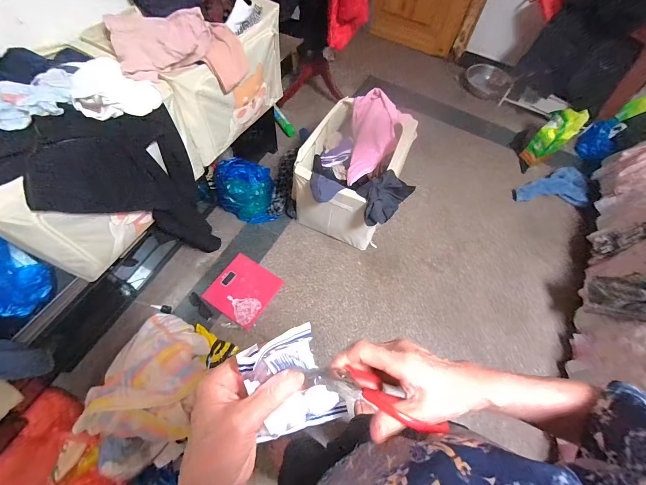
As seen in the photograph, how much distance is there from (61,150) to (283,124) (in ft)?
4.538

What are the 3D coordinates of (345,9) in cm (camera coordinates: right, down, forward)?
(11.4, -118.1, 152.1)

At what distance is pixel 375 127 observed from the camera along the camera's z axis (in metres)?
1.588

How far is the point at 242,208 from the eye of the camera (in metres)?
1.550

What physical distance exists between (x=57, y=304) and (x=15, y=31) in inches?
33.89

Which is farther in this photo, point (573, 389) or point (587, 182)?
point (587, 182)

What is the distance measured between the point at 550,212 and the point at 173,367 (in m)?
2.042

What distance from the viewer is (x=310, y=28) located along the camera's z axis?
165.0 cm

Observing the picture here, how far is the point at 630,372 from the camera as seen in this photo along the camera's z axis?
0.982 metres

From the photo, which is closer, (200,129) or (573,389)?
(573,389)

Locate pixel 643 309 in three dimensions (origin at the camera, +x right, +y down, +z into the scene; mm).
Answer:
(1157, 243, 1083)

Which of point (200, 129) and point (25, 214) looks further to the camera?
point (200, 129)

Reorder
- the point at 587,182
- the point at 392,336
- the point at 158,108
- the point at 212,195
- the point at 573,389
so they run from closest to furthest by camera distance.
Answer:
1. the point at 573,389
2. the point at 158,108
3. the point at 392,336
4. the point at 212,195
5. the point at 587,182

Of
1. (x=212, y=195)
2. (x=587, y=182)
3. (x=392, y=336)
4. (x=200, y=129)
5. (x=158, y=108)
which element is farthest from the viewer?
(x=587, y=182)

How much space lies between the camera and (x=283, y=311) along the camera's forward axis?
1411 millimetres

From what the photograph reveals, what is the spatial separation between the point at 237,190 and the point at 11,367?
0.999 metres

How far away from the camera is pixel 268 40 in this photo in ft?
4.024

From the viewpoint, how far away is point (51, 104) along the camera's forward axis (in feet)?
2.826

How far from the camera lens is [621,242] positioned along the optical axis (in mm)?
1342

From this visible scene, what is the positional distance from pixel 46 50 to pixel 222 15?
584mm

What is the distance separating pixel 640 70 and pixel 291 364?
8.774 ft

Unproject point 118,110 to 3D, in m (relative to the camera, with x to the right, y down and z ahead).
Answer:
(-0.592, -0.382, 0.869)

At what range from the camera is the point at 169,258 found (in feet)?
4.848
